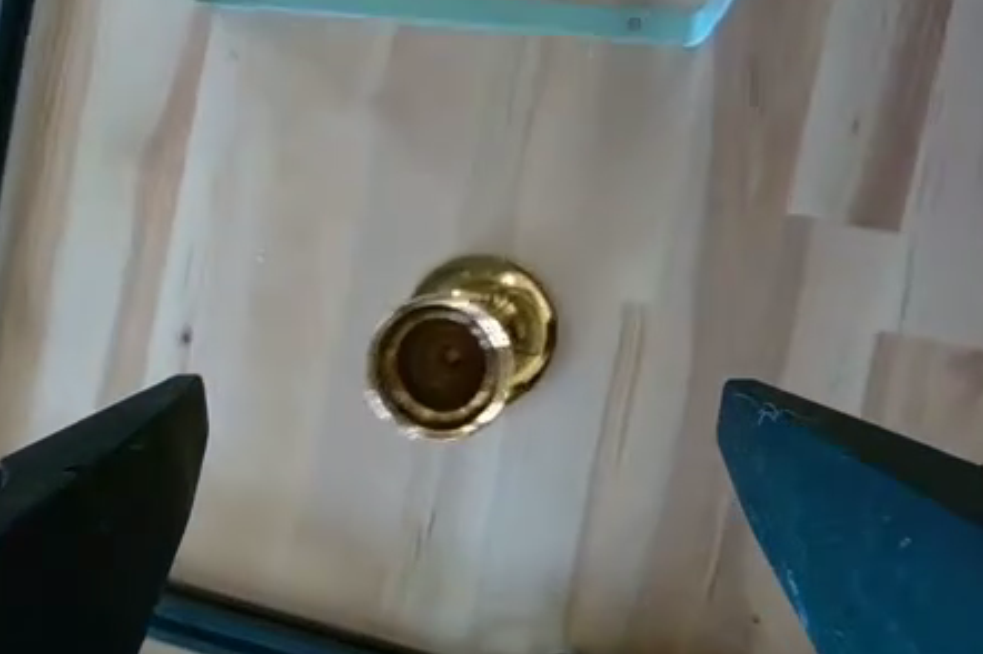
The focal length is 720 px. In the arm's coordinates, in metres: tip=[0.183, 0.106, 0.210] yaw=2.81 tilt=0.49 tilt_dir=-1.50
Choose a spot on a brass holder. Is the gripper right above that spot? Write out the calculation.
Brass holder: pixel (465, 341)
Where the gripper would land: (500, 407)
Error right in the image ≈ -0.008 m
Error up in the image ≈ 0.015 m
Image right, in the arm's axes = (cos(yaw), sin(yaw)) = (cos(2.81), sin(2.81)) = (-0.946, 0.326)
Image up, in the arm's axes = (-sin(yaw), cos(yaw)) = (-0.326, -0.946)
Move = error right × image right + error up × image up = -0.008 × (-0.946, 0.326) + 0.015 × (-0.326, -0.946) = (0.003, -0.017) m
New position = tip + move = (0.183, 0.106) + (0.003, -0.017) = (0.186, 0.089) m
Length of the move = √(0.003² + (-0.017)²) = 0.017 m
Lined up (within 0.02 m)? 0.017 < 0.02, so yes
